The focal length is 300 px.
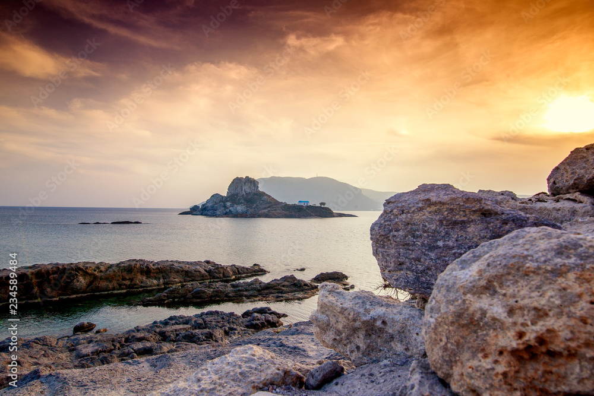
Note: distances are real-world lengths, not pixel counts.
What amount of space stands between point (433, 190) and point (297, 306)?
17.3 m

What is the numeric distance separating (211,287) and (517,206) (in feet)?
73.8

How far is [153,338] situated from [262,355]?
9975mm

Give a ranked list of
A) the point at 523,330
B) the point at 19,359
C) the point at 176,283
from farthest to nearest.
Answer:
the point at 176,283
the point at 19,359
the point at 523,330

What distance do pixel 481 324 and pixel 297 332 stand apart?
37.2 feet

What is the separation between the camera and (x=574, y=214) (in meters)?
6.32

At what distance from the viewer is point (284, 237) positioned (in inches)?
2714

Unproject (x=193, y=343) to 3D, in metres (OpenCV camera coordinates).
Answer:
(-4.58, 6.47, 13.22)

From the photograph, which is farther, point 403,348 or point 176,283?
point 176,283

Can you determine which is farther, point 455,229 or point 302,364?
point 302,364

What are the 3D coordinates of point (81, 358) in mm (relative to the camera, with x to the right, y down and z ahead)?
(-8262, 6176, 11406)

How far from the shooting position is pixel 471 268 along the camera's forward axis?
3615 millimetres

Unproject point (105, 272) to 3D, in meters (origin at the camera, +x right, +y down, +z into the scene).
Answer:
(-16.17, 6.32, 25.09)

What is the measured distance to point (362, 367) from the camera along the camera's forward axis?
6152mm

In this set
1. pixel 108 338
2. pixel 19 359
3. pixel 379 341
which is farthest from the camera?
pixel 108 338

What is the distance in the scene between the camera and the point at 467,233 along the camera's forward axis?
524 centimetres

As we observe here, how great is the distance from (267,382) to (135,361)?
737 centimetres

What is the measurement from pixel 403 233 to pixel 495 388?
310cm

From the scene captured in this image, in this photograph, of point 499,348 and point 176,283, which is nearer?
point 499,348

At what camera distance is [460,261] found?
3998 mm

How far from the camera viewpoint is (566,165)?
7.50 meters

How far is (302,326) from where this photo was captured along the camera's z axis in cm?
1446

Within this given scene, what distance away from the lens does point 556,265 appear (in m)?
2.98
